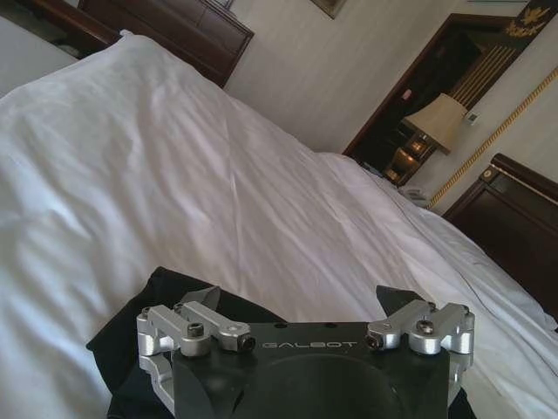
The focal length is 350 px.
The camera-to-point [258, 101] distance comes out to 3.5 m.
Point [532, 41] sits 2.4 m from the camera.
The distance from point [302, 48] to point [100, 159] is 3.2 m.
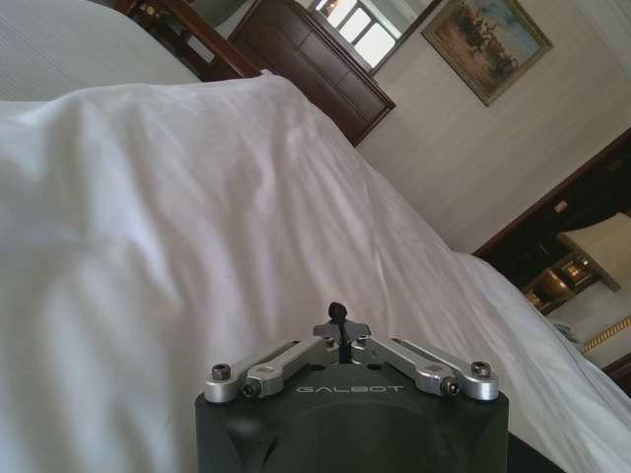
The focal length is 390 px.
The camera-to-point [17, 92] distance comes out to 0.5 m.
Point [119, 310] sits 0.2 m from the camera.
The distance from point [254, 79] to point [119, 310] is 1.1 m.
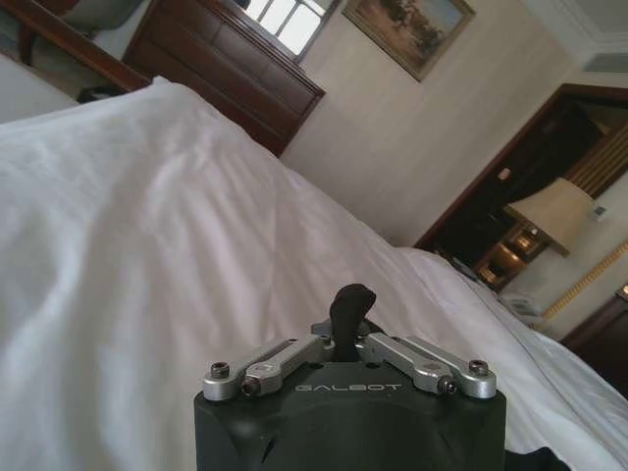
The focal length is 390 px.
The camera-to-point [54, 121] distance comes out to 0.6 m.
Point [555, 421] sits 0.8 m from the camera.
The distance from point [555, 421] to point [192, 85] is 2.5 m.
